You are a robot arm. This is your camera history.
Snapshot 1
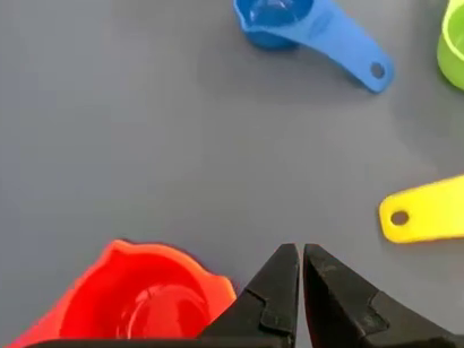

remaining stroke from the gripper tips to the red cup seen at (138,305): 68 mm
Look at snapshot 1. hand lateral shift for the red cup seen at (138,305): 81 mm to the left
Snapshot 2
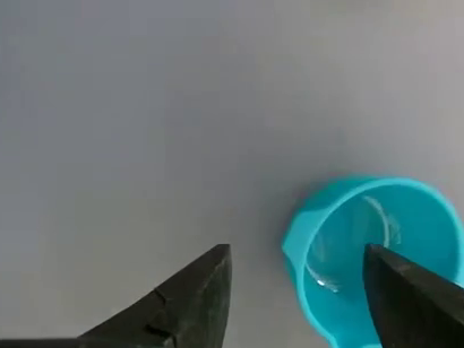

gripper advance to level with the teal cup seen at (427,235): 52 mm
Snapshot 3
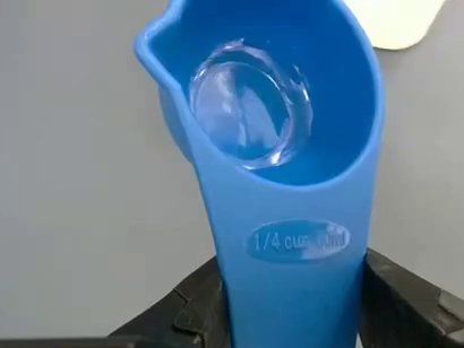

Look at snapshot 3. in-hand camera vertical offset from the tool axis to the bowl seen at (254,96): 47 mm up
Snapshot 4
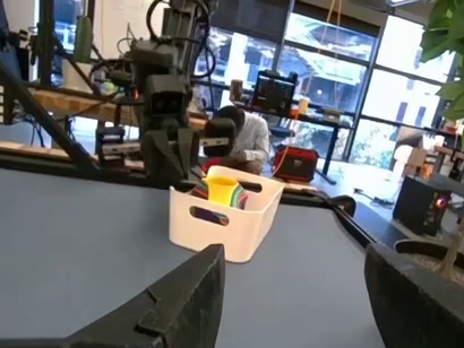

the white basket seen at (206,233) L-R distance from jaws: 99 mm to the left
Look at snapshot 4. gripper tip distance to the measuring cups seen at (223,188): 447 mm
